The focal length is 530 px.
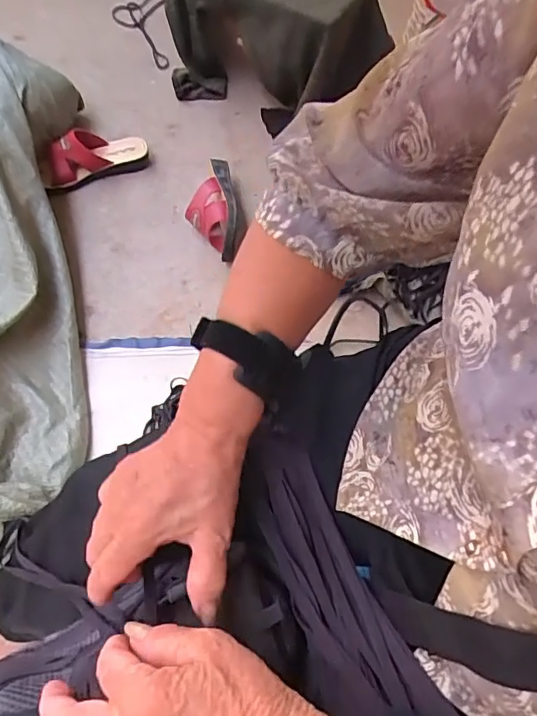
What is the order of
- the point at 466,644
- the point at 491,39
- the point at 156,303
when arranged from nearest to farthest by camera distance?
1. the point at 491,39
2. the point at 466,644
3. the point at 156,303

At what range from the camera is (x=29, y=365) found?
2.688 ft

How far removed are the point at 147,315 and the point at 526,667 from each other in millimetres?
793

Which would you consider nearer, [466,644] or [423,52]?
[423,52]

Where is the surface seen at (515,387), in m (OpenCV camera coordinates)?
(0.098, 0.012, 0.209)

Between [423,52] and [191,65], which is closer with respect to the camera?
[423,52]

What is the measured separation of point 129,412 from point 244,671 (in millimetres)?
602

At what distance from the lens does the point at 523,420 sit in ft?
0.68

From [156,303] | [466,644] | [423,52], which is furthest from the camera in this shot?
[156,303]

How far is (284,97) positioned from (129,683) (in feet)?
4.02

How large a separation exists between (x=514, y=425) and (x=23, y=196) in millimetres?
917

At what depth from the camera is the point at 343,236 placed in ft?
1.03

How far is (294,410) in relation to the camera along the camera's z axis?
0.37 metres

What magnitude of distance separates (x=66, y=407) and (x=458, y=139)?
0.71 metres

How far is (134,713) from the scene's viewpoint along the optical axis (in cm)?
24.5

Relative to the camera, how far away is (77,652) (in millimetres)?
355

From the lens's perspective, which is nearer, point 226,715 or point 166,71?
point 226,715

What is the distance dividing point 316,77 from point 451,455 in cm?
89.5

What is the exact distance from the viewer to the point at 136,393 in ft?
2.76

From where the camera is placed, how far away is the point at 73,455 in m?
0.76

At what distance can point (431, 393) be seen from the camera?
1.125ft

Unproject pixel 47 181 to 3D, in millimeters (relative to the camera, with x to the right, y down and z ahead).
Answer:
(-438, -349, 1038)

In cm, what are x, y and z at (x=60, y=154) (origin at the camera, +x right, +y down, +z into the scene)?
(-41.3, -40.5, 104.0)
